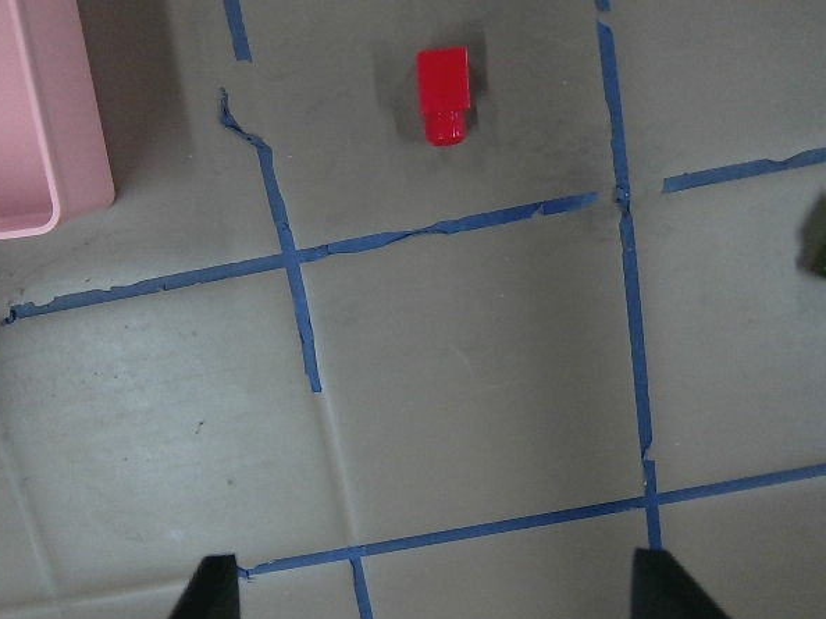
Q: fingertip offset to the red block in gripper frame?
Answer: right: 0.025 metres, up: 0.182 metres, forward: 0.267 metres
